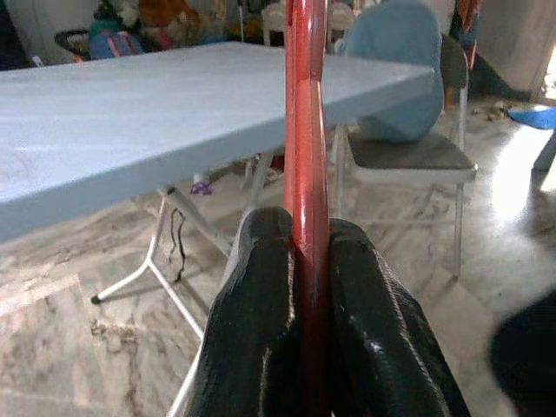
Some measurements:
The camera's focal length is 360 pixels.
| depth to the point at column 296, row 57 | 0.102 metres |
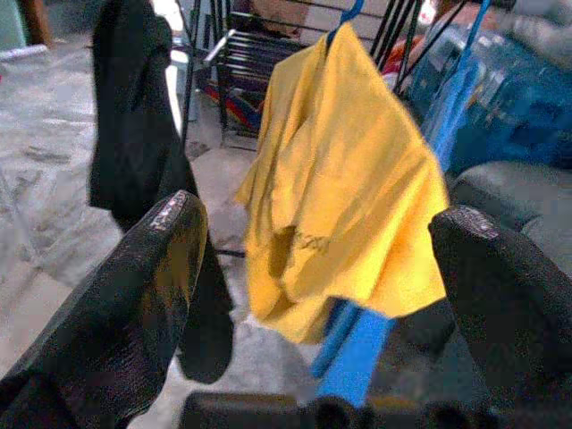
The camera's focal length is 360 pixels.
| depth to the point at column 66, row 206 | 1.152 metres |
